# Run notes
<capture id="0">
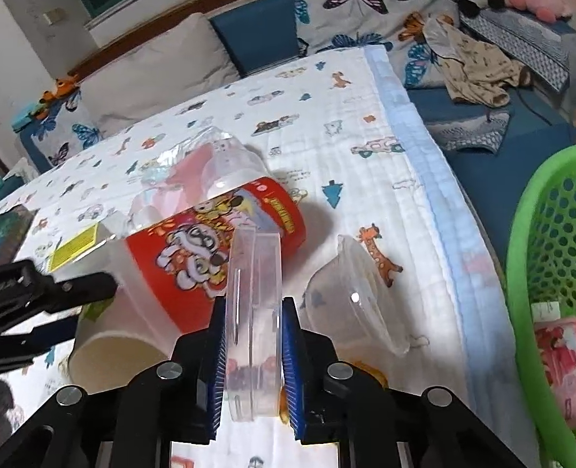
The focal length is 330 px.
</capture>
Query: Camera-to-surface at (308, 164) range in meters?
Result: Somewhere near 0.304 metres.
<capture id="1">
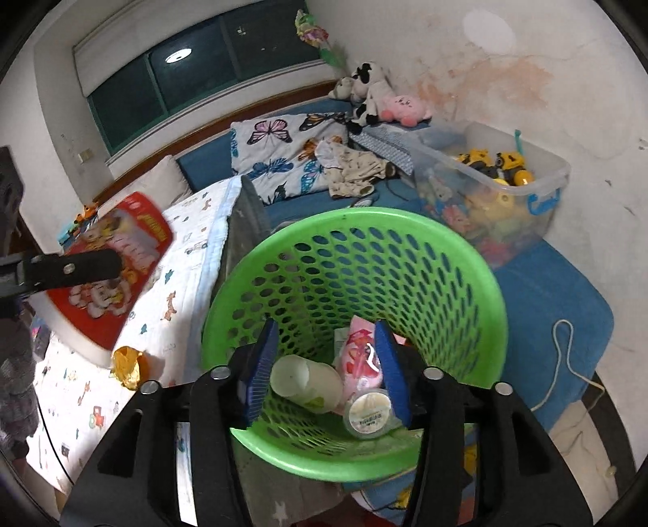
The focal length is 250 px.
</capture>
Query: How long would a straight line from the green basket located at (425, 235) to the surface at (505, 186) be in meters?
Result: It comes to 0.278 metres.
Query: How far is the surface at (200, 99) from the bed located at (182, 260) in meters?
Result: ~1.909 metres
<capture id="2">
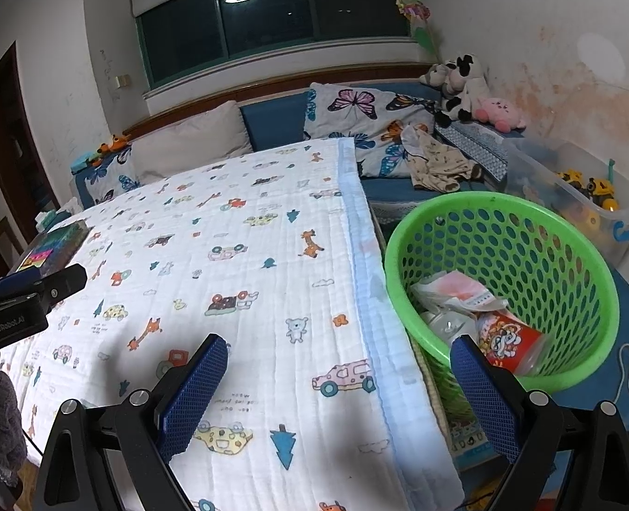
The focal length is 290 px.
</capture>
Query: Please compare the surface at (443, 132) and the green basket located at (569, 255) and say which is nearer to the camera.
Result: the green basket located at (569, 255)
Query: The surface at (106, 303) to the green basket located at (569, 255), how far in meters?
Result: Roughly 0.612 metres.
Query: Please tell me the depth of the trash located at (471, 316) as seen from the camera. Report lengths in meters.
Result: 0.269 metres.
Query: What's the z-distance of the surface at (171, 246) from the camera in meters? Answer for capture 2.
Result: Roughly 0.386 metres.
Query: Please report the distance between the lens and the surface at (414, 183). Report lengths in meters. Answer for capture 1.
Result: It's roughly 0.881 metres from the lens.
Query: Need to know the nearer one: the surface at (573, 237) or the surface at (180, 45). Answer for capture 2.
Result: I'd say the surface at (573, 237).
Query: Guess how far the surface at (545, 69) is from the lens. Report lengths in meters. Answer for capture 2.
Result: The depth is 0.599 metres.
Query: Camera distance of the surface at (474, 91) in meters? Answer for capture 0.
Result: 0.748 metres.
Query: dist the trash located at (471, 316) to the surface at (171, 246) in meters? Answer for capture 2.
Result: Roughly 0.404 metres.
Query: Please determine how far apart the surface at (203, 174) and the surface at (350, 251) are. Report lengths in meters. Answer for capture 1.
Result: Around 1.175 metres.
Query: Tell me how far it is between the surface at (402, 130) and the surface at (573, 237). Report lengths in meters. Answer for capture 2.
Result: approx 0.989 metres
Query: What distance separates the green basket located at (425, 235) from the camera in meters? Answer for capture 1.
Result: Roughly 0.252 metres from the viewpoint.
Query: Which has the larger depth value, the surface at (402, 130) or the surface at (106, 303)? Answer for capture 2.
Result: the surface at (402, 130)
